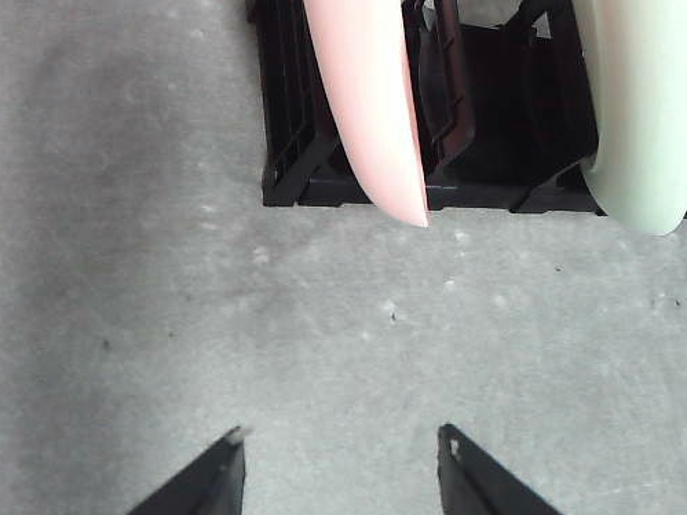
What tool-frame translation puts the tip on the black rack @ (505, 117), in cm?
right by 9.8 centimetres, up by 4.0 centimetres, forward by 29.1 centimetres
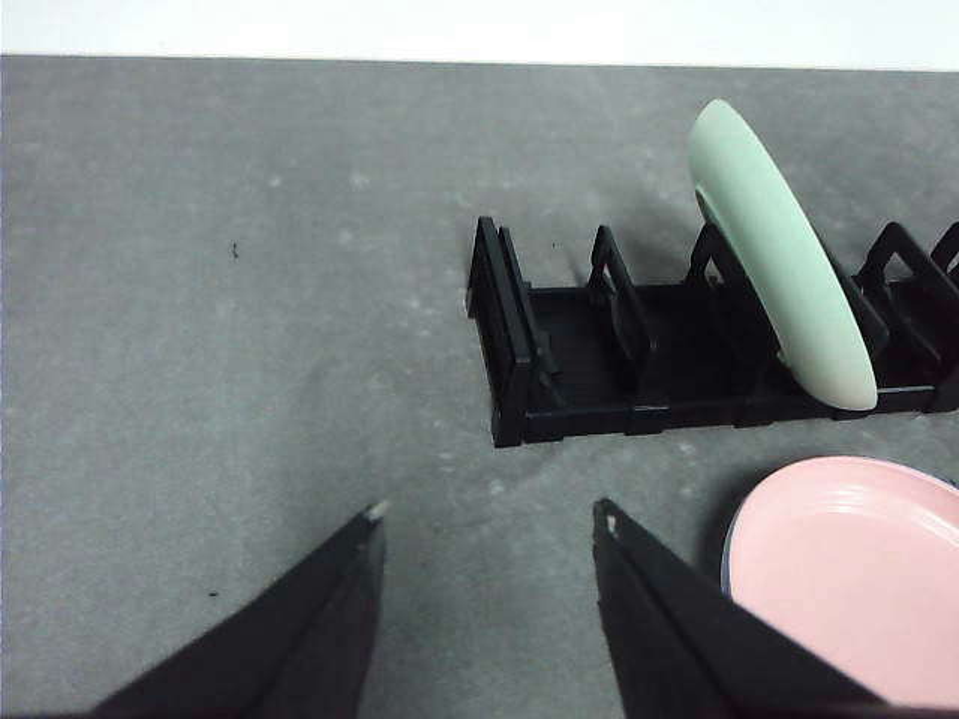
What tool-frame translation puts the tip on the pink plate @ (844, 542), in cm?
right by 19.9 centimetres, down by 16.2 centimetres, forward by 22.2 centimetres
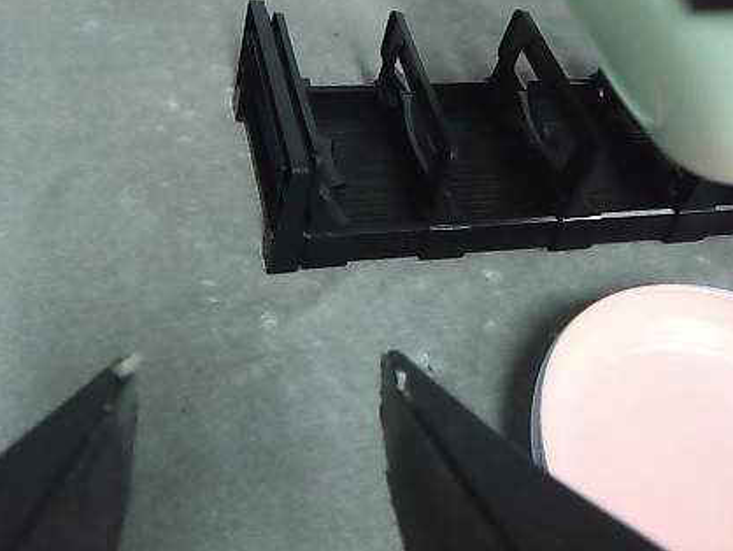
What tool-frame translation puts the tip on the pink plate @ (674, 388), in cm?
right by 19.8 centimetres, down by 15.4 centimetres, forward by 22.2 centimetres
